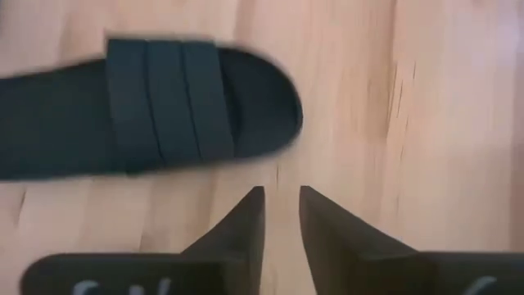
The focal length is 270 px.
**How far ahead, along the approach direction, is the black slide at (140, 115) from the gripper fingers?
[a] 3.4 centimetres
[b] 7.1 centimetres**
b

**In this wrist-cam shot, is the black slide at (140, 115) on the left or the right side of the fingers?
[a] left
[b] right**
a

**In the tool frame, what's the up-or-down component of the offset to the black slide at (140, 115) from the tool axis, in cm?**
1.6 centimetres up

